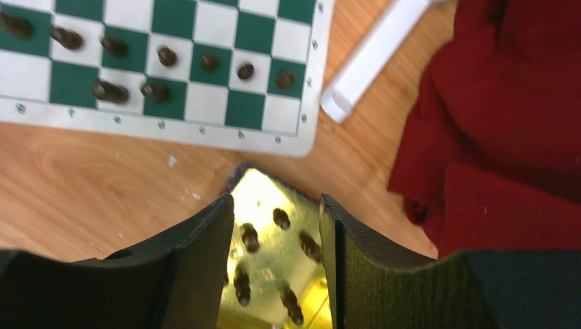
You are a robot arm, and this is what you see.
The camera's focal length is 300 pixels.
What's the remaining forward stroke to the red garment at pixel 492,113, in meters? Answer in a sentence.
Along the tool axis, the red garment at pixel 492,113 sits beyond the tool tip by 0.107 meters.
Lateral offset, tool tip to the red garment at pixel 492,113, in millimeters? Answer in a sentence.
To line the gripper up with the red garment at pixel 492,113, it needs to move 176 millimeters to the right.
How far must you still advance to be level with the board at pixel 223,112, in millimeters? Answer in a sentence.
The gripper's remaining advance to be level with the board at pixel 223,112 is 140 millimeters.
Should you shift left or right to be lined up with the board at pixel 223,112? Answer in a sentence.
To center on the board at pixel 223,112, the arm must translate left.
